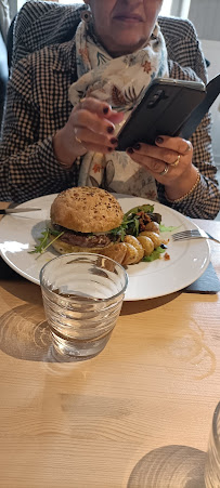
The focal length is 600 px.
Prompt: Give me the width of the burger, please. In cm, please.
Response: 10.1

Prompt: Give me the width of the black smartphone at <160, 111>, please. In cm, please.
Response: 7.4

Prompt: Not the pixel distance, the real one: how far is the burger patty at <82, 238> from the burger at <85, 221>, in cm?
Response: 2.7

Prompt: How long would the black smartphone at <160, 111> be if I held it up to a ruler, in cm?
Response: 14.8

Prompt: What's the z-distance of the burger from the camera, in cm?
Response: 82.0

